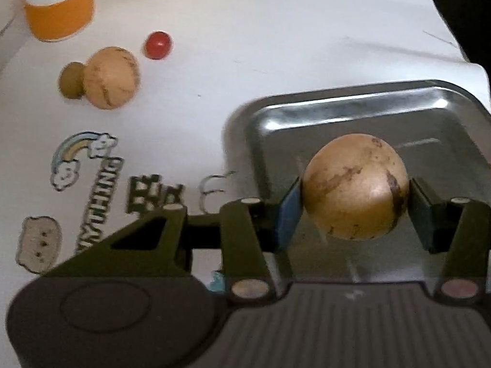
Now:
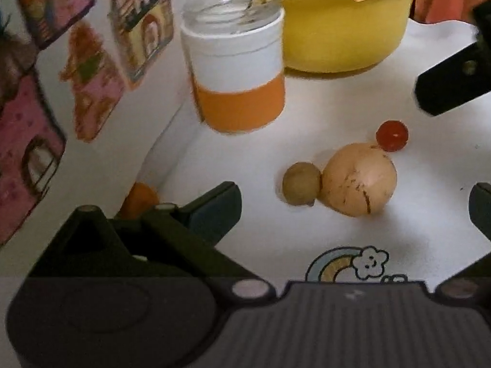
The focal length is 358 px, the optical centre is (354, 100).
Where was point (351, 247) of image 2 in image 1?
[92, 133]
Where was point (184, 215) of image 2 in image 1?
on the gripper
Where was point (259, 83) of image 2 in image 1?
out of view
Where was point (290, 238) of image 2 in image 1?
[56, 123]
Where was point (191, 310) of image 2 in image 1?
on the gripper
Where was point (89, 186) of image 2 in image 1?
out of view
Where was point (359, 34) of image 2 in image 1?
out of view
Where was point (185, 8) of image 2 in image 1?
out of view
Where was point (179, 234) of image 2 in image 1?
on the gripper
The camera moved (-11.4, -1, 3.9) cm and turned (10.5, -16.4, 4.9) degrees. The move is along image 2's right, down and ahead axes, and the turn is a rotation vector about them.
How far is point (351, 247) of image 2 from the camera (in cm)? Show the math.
In image 1: (92, 133)
Lens distortion: too large to triangulate
Depth by eye: about 19.5 cm
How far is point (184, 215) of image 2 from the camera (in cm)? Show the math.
In image 1: it moves with the camera, so can't triangulate
Depth by eye: about 9.4 cm
